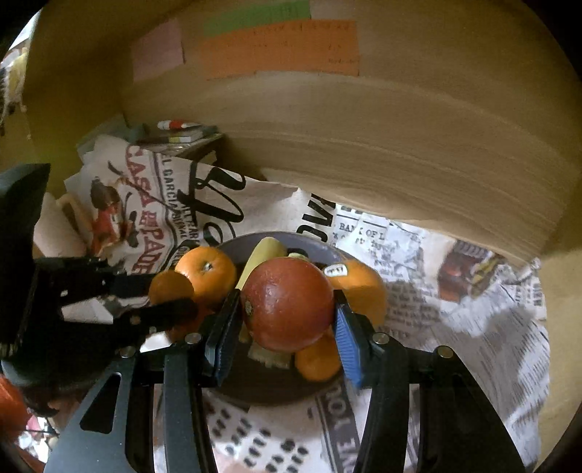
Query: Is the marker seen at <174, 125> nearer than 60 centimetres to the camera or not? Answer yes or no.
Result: yes
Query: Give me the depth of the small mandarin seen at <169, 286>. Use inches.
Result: 5.4 inches
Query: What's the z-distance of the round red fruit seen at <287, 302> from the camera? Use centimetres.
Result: 9.3 centimetres
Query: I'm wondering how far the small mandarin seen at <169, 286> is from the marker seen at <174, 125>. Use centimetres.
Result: 27.5 centimetres
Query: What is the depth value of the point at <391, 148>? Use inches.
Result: 8.2 inches
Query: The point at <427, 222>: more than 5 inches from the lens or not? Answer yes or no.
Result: yes
